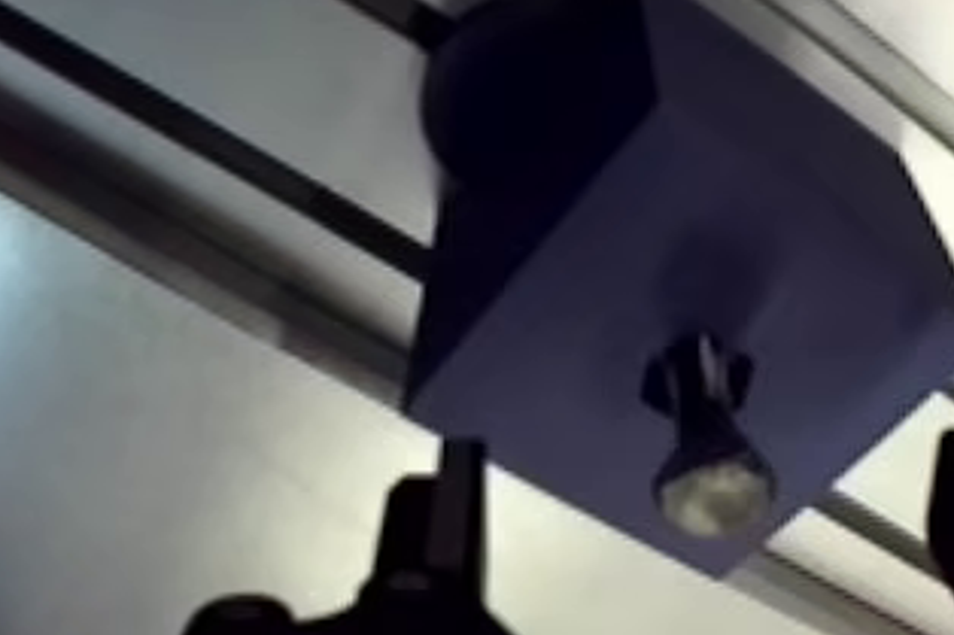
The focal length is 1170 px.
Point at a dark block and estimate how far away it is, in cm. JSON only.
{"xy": [676, 205], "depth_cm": 17.8}
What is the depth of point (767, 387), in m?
0.198
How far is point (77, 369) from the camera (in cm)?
27.7
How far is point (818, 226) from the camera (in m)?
0.180
